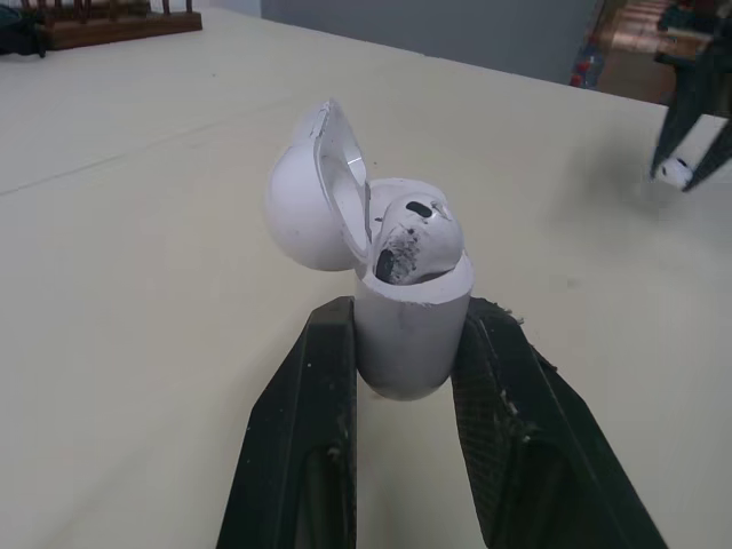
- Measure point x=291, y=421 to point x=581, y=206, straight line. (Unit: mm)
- 257mm
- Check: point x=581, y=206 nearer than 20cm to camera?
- no
